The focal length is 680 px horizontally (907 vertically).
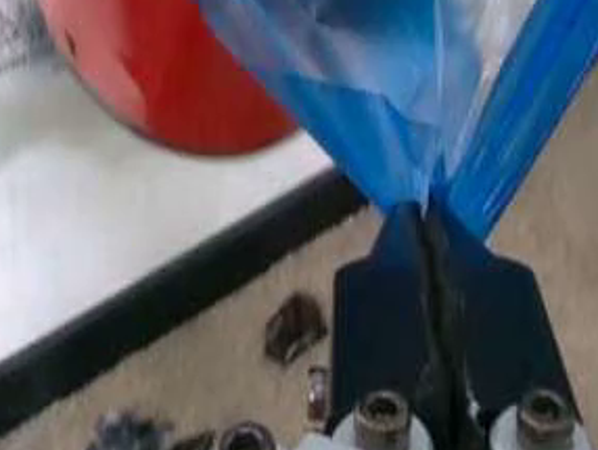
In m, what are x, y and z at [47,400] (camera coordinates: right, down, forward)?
(-0.200, 0.106, 0.564)

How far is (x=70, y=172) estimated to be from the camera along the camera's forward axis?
51.8 cm

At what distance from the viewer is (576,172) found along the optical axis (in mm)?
648

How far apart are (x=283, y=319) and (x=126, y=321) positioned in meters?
0.13

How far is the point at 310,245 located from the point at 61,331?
0.715 ft

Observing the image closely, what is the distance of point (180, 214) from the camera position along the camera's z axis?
577mm

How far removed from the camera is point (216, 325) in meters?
0.59

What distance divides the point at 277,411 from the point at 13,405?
20.9cm

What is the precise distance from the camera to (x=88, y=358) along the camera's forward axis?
22.51 inches

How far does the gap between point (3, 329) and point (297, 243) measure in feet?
0.82

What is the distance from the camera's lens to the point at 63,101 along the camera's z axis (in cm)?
46.4

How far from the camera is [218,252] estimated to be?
1.980 ft

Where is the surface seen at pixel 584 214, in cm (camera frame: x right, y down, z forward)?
(26.6, -0.7, 60.8)

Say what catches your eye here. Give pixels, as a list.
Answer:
- trash bin (147, 30)

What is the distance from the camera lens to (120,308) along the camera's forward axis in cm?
57.5
